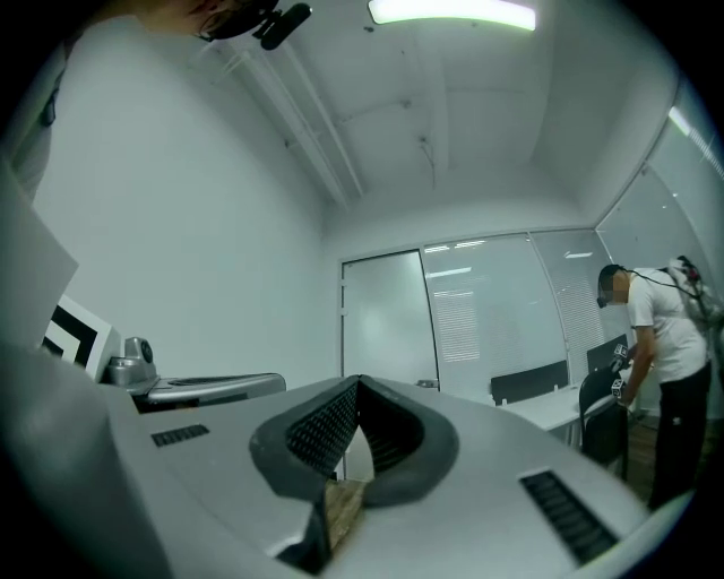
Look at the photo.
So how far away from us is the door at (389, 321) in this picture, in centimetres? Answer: 159.3
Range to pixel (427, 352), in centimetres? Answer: 139.9
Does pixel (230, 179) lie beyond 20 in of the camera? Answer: Yes
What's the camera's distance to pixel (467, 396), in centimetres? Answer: 115.8
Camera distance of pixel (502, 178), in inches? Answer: 66.0
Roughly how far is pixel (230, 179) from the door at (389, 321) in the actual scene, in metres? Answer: 1.760
